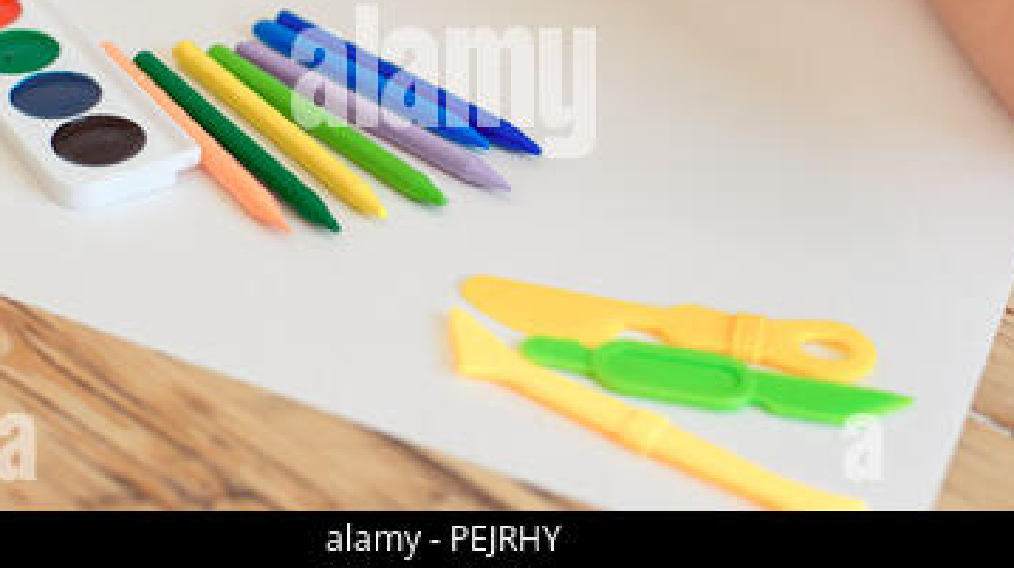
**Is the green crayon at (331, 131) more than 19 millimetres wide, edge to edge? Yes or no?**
No.

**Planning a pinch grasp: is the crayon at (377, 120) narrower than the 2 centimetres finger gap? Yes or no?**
Yes.

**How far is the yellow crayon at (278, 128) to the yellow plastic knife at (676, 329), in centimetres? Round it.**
Close to 14 centimetres.

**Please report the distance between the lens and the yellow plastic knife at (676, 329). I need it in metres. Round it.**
About 0.69 metres.

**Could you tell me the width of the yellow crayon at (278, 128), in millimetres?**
About 8 millimetres.

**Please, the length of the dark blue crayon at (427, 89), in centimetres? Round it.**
I make the dark blue crayon at (427, 89) about 9 centimetres.

